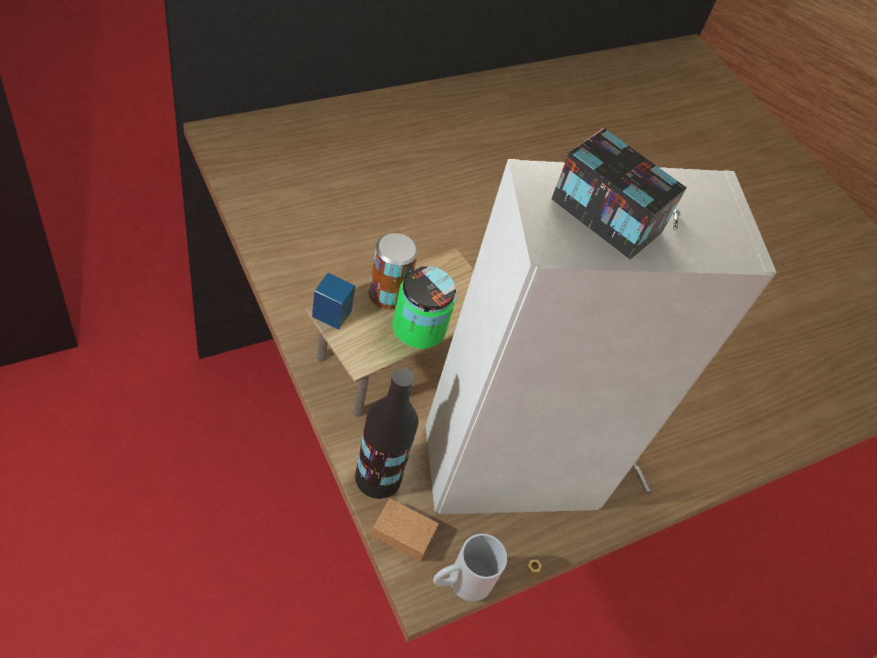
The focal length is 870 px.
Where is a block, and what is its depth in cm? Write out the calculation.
Location: (332, 301)
Edge pixels: (314, 291), (351, 310)
Apparent size = sqrt((351 - 314)^2 + (310 - 291)^2) = 42 px
True size: about 6.8 cm
Depth = focal length * true size / apparent size = 870 * 6.8 / 42 = 140.9 cm
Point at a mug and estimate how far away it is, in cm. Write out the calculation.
Location: (481, 562)
Edge pixels: (455, 591), (499, 542)
Apparent size = sqrt((499 - 455)^2 + (591 - 542)^2) = 66 px
True size: about 10.2 cm
Depth = focal length * true size / apparent size = 870 * 10.2 / 66 = 134.5 cm
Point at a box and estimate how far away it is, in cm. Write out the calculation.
Location: (617, 193)
Edge pixels: (567, 158), (664, 227)
Apparent size = sqrt((664 - 567)^2 + (227 - 158)^2) = 119 px
True size: about 12.8 cm
Depth = focal length * true size / apparent size = 870 * 12.8 / 119 = 93.6 cm
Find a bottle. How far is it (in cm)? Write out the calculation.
Location: (387, 439)
Edge pixels: (365, 427), (413, 439)
Apparent size = sqrt((413 - 365)^2 + (439 - 427)^2) = 49 px
True size: about 7.2 cm
Depth = focal length * true size / apparent size = 870 * 7.2 / 49 = 127.8 cm
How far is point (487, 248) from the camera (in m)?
1.09
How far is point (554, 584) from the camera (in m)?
2.29
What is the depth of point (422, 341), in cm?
138.0
